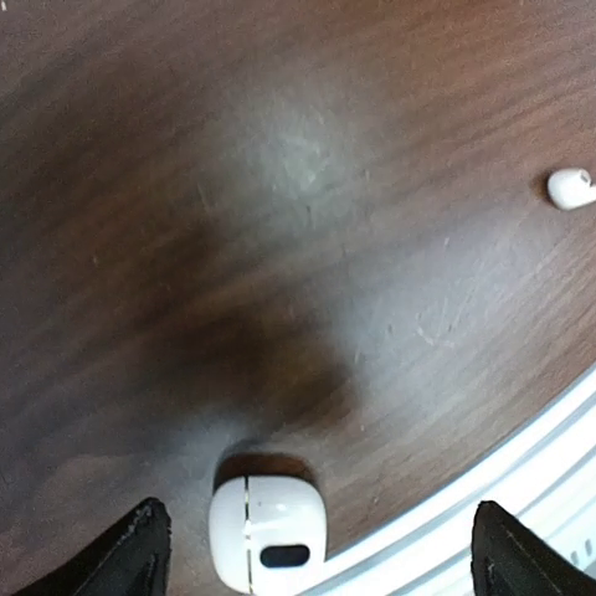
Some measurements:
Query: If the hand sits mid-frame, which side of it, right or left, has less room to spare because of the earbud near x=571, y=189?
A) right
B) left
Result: A
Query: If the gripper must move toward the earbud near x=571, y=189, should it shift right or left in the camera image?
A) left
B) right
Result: B
